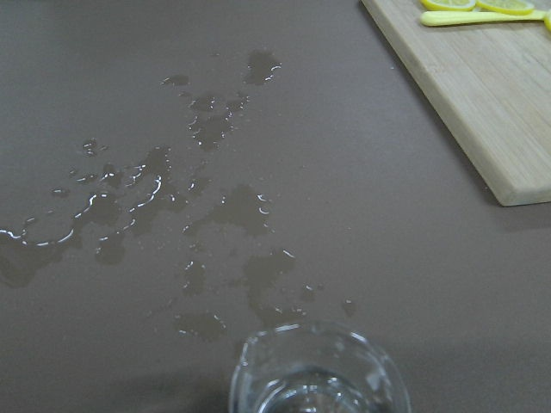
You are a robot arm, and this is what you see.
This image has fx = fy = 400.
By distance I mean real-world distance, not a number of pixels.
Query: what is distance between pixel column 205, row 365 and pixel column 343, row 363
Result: Close to 6.7 cm.
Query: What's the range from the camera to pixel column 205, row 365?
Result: That's 19.3 cm.
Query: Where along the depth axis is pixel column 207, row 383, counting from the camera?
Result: 18.7 cm or so.
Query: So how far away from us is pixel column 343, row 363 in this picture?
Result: It's 17.6 cm away.
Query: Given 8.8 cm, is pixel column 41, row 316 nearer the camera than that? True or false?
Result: False
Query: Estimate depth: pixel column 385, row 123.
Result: The depth is 31.8 cm.
